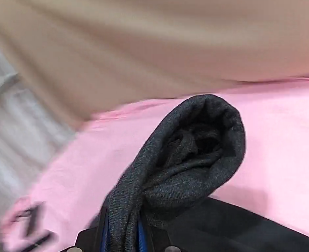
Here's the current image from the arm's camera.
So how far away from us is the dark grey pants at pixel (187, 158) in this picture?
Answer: Roughly 0.120 meters
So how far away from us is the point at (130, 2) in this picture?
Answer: Roughly 0.386 meters
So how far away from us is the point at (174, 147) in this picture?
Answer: Roughly 0.119 meters
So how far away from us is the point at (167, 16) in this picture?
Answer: Roughly 0.389 meters
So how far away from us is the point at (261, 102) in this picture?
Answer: Roughly 0.452 meters
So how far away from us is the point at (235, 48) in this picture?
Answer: Roughly 0.406 meters
